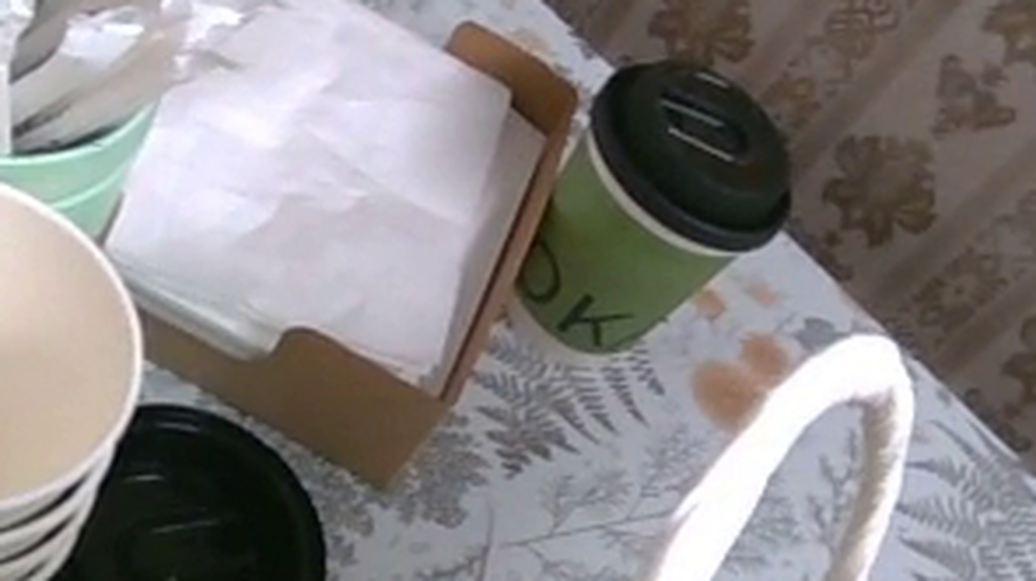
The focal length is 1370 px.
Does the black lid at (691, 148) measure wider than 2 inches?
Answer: Yes.
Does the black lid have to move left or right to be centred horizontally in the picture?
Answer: Left.
